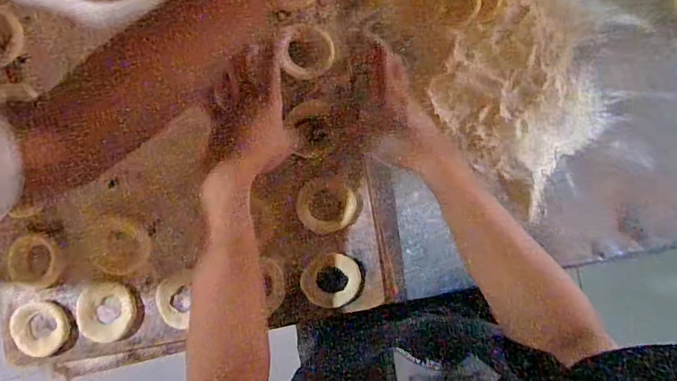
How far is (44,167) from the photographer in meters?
0.511

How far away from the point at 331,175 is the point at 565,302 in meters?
0.266

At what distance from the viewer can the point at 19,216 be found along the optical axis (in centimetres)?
51.5

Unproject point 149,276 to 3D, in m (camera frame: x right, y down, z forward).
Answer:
(-0.210, 0.095, 0.530)

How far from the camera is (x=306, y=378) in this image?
1.598ft

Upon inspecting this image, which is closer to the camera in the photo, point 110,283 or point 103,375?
point 110,283

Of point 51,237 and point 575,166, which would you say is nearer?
point 51,237

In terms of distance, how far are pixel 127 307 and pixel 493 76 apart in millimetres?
500

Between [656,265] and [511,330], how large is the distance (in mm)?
233

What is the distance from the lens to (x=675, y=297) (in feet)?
1.813

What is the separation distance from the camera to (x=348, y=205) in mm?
538

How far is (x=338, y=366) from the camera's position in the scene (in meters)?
0.501

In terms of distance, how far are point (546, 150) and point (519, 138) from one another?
0.118ft

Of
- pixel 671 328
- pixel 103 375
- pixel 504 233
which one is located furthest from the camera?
pixel 103 375

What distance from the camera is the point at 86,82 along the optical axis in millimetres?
498

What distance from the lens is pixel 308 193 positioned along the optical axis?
0.532m

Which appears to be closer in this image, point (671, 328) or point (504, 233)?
point (504, 233)

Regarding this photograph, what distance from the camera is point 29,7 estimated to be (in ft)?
1.715

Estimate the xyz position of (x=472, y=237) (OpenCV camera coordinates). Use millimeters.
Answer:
(141, 49, 500)

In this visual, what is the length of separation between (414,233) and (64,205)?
39.7 centimetres

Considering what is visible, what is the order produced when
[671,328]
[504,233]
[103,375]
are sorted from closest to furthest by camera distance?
1. [504,233]
2. [671,328]
3. [103,375]

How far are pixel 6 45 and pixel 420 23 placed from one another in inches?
18.36

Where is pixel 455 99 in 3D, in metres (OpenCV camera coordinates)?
(0.141, -0.110, 0.575)
